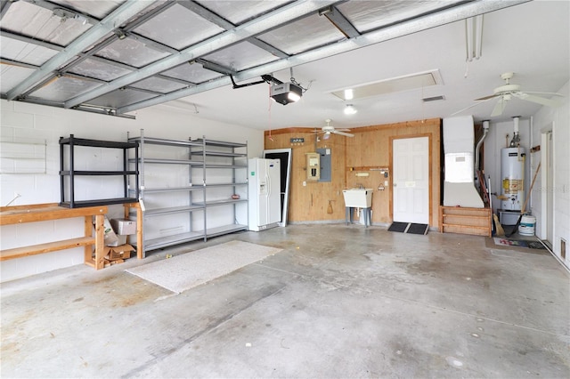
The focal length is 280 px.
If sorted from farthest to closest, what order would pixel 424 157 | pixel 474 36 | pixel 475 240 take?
pixel 424 157, pixel 475 240, pixel 474 36

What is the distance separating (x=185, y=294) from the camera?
312 centimetres

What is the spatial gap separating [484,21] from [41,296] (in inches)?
204

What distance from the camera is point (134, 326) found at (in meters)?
2.48

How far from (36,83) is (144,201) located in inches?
94.7

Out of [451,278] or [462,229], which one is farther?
[462,229]

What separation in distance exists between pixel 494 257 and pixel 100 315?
538cm

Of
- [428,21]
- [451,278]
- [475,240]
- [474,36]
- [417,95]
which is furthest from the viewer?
[475,240]

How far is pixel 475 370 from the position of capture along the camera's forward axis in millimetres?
1888

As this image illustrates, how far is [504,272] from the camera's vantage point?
12.2 feet

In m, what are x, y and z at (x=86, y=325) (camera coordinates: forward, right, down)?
(2.50, -1.79, 1.23)

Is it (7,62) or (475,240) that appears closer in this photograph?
(7,62)

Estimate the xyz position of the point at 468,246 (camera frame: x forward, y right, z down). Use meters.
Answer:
(5.02, 3.34, 1.04)

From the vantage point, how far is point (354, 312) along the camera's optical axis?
2688 mm

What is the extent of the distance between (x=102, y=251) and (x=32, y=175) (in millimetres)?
1372

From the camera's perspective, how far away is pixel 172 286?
335 centimetres

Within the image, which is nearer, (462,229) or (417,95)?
(417,95)

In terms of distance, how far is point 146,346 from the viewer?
219 cm

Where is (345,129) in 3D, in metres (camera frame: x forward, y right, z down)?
(6.79, 1.48, -1.48)

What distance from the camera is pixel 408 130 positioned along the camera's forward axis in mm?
6738

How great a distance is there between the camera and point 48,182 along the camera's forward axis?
12.8 ft

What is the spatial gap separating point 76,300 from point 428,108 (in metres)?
6.22

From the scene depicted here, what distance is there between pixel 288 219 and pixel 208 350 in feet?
18.0
